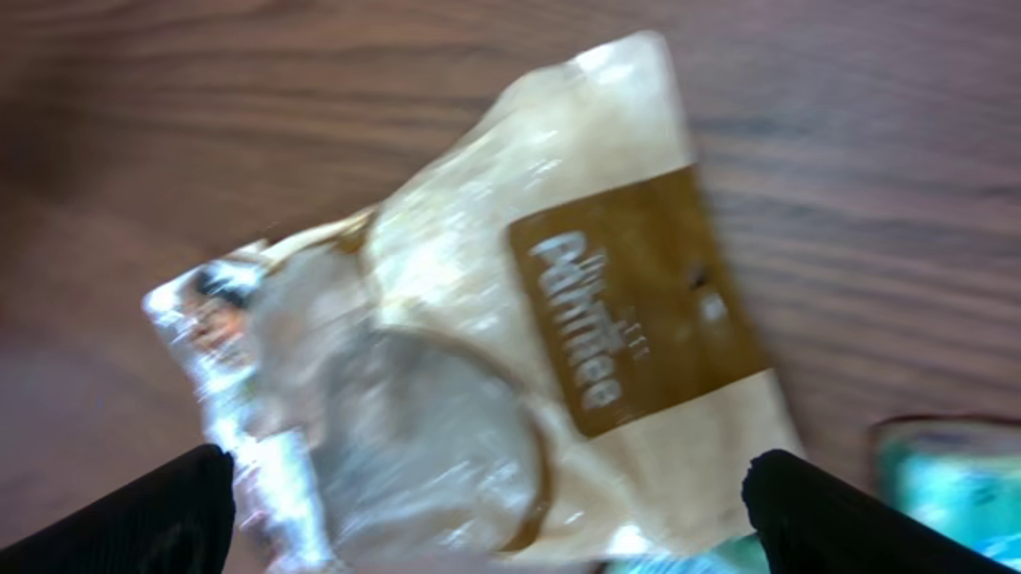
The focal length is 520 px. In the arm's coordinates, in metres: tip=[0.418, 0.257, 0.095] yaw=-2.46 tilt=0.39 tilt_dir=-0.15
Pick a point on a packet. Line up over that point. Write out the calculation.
Packet: at (476, 365)
Where the gripper would land: (562, 373)
Offset right in the image ≈ -0.026 m
Offset up in the image ≈ 0.000 m
Image right, in the arm's axes = (cos(yaw), sin(yaw)) = (cos(-2.46), sin(-2.46)) = (-0.777, -0.630)
Image up, in the arm's axes = (-sin(yaw), cos(yaw)) = (0.630, -0.777)
Move = offset right × image right + offset up × image up = -0.026 × (-0.777, -0.630) + 0.000 × (0.630, -0.777) = (0.020, 0.016) m
Target = tip + move = (0.418, 0.257) + (0.020, 0.016) = (0.438, 0.273) m
Distance to move = √(0.020² + 0.016²) = 0.026 m
Lined up to begin with (within 0.02 m)? 0.026 ≥ 0.02, so no
